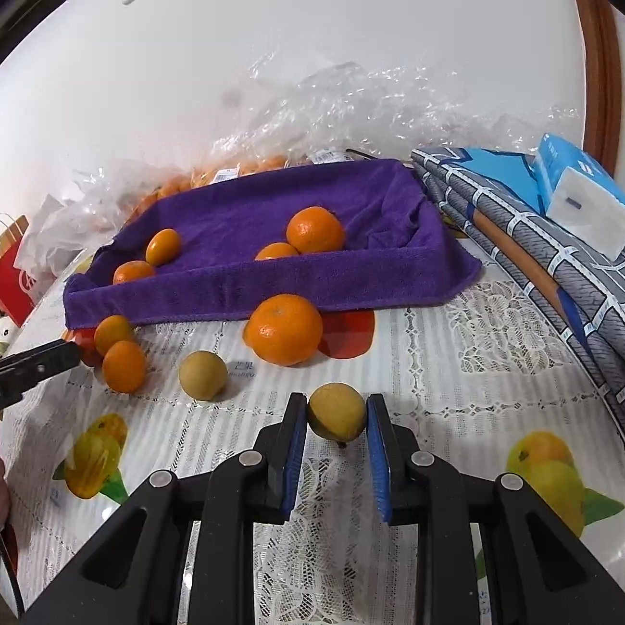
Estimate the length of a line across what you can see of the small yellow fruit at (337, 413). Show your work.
Physical size ≈ 2.3 cm
Edges: (337, 382), (337, 441)
Apparent size = 441 − 382 = 59 px
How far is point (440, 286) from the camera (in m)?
0.172
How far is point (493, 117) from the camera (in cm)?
33.3
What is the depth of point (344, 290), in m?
0.175
